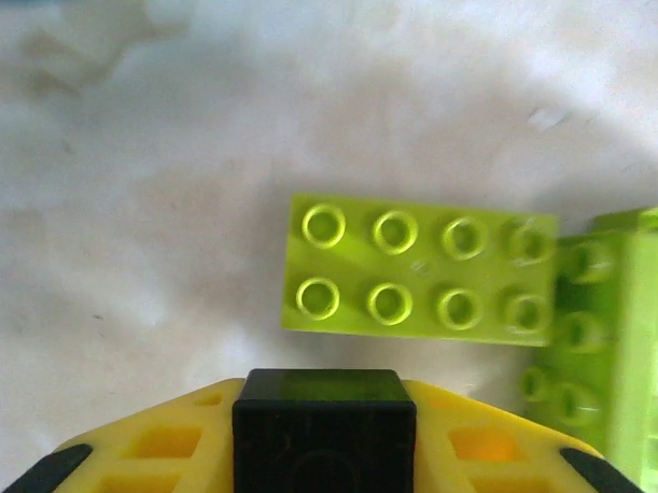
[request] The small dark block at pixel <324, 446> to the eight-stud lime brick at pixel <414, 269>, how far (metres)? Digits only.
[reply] 0.044
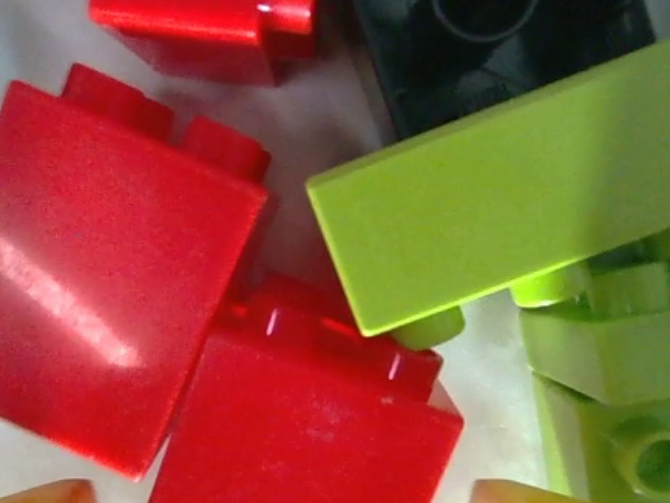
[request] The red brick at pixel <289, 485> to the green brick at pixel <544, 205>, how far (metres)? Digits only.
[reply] 0.043
